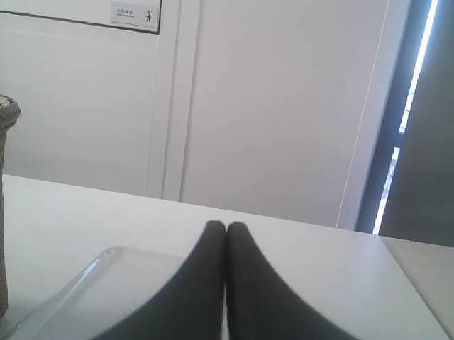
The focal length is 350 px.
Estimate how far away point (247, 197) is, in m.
1.03
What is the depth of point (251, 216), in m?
0.74
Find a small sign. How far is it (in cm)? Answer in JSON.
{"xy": [140, 17], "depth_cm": 97.8}
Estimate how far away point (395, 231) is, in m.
0.95
